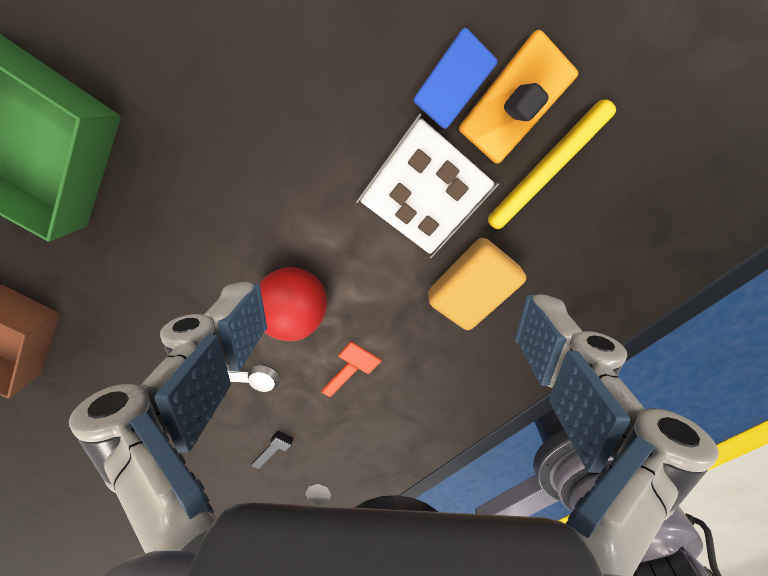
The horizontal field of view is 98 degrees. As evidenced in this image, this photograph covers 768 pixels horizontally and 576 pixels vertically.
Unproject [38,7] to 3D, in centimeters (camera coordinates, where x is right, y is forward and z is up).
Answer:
(-27.1, 26.2, 22.0)

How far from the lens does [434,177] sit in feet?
0.993

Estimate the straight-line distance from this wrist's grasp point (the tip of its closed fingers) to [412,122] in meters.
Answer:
0.214

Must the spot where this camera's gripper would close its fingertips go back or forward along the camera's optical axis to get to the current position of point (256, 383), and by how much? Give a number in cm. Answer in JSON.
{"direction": "forward", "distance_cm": 29.7}

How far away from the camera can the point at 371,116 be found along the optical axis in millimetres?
288

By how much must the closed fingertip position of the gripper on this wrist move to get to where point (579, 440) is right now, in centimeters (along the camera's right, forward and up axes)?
(5.2, -4.5, -3.4)

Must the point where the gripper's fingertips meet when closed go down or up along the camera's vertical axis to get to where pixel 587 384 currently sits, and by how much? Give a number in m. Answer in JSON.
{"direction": "down", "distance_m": 0.017}

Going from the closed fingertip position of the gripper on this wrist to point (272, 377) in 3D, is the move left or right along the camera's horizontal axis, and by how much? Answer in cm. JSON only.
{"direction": "left", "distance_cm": 14.7}

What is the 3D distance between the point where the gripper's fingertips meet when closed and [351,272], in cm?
22.8

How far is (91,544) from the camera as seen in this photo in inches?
28.00

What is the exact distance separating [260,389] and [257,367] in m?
0.033

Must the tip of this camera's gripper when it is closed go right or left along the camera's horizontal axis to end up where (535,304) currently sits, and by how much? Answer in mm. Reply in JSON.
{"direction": "right", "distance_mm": 54}

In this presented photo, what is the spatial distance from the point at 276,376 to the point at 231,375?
0.061 meters

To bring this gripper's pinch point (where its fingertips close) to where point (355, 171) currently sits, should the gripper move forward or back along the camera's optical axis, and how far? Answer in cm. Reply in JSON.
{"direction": "forward", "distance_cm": 17.1}

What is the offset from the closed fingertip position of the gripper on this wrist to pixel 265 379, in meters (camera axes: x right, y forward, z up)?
(-0.157, 0.293, -0.109)

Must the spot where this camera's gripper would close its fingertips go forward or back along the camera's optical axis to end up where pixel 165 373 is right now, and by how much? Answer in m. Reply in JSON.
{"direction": "back", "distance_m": 0.049}

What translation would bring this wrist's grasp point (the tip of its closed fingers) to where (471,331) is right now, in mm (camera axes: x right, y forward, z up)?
(100, 254, -42)

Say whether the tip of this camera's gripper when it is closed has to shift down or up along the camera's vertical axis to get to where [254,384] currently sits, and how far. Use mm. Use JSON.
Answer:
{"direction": "down", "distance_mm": 117}

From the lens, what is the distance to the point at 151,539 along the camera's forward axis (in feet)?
0.203

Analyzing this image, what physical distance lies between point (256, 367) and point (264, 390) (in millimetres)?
36
